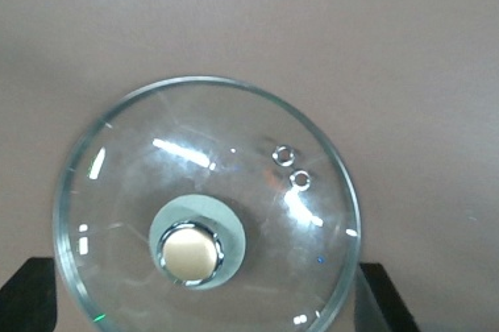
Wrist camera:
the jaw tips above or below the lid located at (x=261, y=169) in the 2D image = below
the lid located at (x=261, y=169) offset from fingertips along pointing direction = 232 mm
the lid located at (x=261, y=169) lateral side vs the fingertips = right
